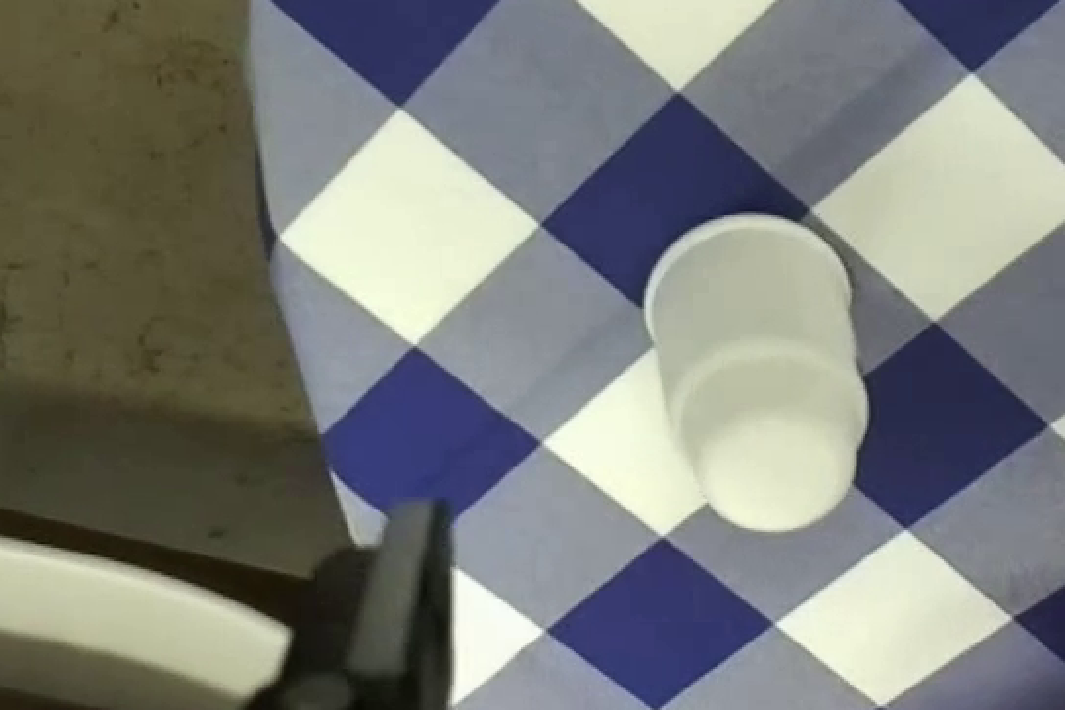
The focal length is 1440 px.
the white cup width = 4 centimeters
